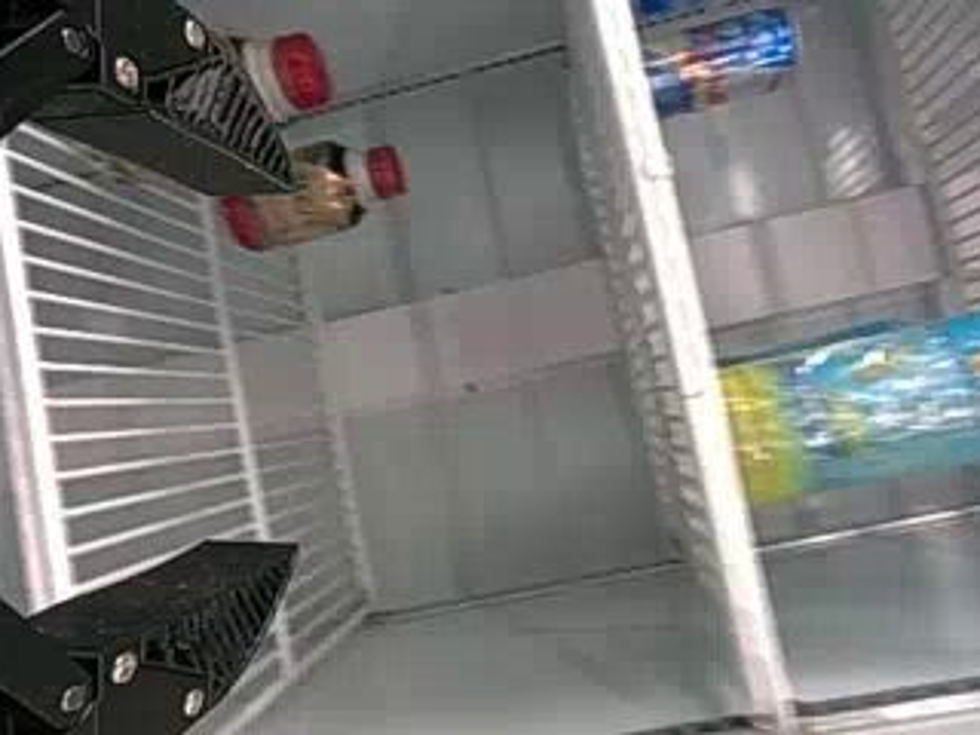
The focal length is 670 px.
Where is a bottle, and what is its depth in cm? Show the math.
Pixel: (969, 390)
Endpoints: (938, 327), (968, 465)
Size in pixels = sqrt((968 - 938)^2 + (465 - 327)^2) = 141 px
Physical size ≈ 6.0 cm
Distance = focal length * physical size / size in pixels = 670 * 6.0 / 141 = 28.5 cm
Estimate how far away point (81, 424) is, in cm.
63.6
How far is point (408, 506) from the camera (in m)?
0.630
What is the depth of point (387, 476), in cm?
63.3
